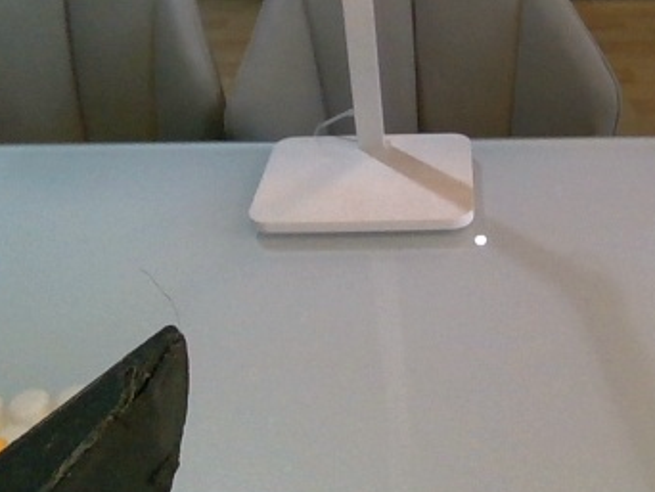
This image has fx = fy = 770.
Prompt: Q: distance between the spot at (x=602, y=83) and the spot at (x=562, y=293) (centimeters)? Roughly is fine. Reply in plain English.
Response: The straight-line distance between the spot at (x=602, y=83) and the spot at (x=562, y=293) is 39cm.

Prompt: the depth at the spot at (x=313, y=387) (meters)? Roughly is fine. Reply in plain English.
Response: Seen from the camera, the spot at (x=313, y=387) lies at a depth of 0.60m.

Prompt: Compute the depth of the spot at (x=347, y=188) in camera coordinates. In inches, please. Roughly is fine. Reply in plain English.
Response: In this image, the depth of the spot at (x=347, y=188) is roughly 31in.

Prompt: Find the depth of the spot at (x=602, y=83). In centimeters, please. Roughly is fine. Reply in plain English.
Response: In camera coordinates, the spot at (x=602, y=83) has a depth of 91cm.

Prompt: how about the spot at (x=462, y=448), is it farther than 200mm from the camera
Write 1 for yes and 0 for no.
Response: 1

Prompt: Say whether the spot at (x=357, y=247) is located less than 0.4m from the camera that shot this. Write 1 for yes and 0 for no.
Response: 0

